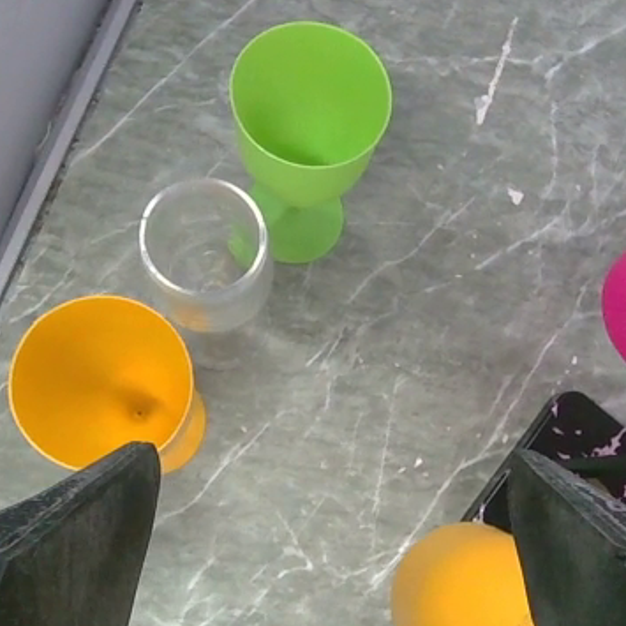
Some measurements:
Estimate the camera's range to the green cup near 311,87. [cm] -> Close to 39.2 centimeters.
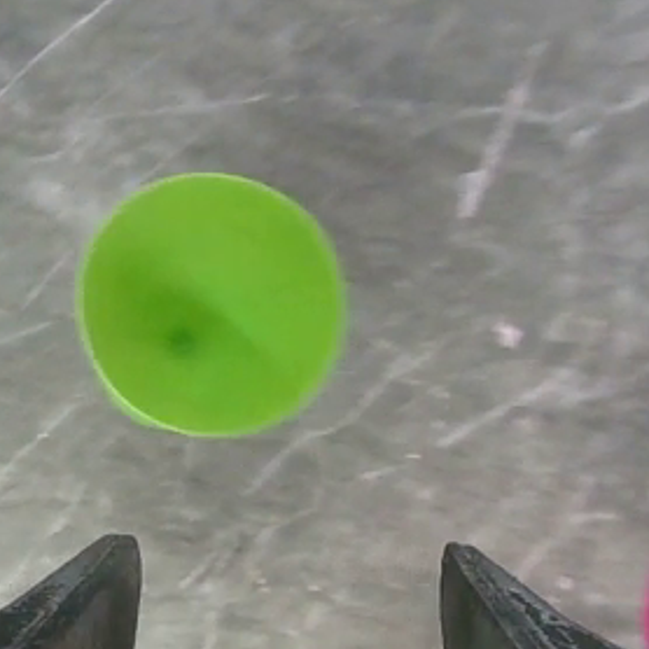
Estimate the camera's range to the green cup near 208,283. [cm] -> Close to 33.2 centimeters.
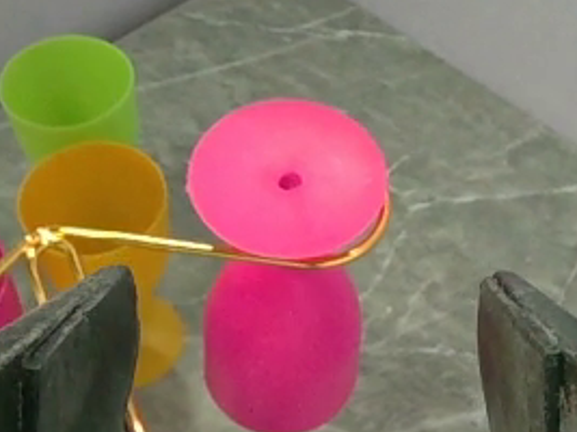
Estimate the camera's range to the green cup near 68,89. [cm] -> Close to 57.3 centimeters.
